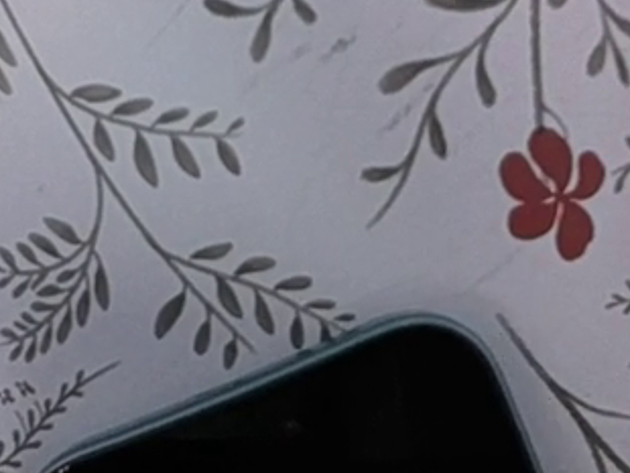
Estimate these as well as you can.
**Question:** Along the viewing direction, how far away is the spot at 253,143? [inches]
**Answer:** 4.0 in

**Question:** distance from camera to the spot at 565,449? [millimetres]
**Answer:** 100 mm

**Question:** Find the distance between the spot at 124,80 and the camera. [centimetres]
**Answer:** 10.0 cm

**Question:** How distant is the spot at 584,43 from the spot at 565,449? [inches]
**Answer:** 2.5 in

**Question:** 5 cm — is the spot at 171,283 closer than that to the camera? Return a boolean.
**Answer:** false

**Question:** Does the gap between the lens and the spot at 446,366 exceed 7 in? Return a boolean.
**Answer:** false

